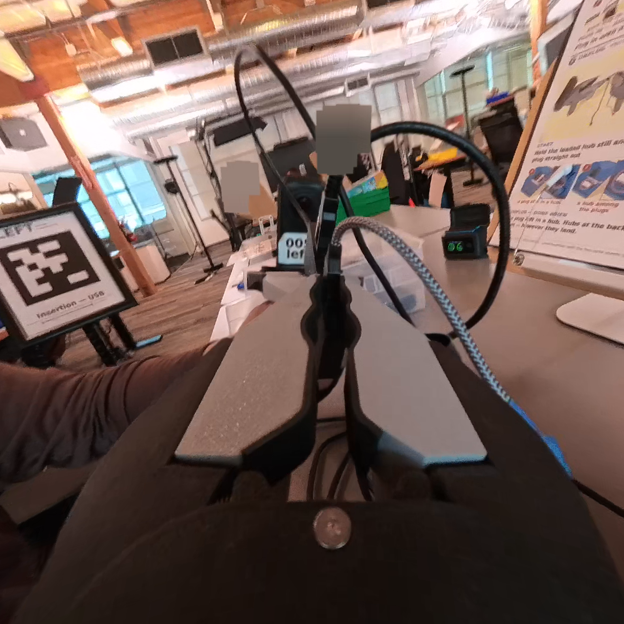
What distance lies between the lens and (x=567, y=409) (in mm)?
241

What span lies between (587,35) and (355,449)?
0.43 metres

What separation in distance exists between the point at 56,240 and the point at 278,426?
38.76 inches

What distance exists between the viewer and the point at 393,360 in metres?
0.09

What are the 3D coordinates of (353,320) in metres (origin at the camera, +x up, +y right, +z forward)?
(-0.003, 0.015, 0.104)

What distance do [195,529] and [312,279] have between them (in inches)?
3.56

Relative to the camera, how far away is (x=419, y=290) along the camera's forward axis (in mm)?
452

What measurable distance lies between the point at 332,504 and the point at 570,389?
29.9 centimetres

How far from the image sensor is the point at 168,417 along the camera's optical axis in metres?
0.07

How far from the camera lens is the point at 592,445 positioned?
0.21m

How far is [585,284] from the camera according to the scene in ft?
0.80

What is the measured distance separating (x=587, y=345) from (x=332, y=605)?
367mm

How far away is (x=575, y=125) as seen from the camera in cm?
27.8

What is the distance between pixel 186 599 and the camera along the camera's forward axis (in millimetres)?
44

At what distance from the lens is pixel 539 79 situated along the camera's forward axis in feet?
13.16

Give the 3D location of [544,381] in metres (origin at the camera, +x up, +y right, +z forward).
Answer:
(-0.062, 0.211, 0.273)

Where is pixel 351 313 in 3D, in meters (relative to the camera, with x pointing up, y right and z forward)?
(0.000, 0.014, 0.107)

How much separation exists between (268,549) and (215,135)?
1915 millimetres
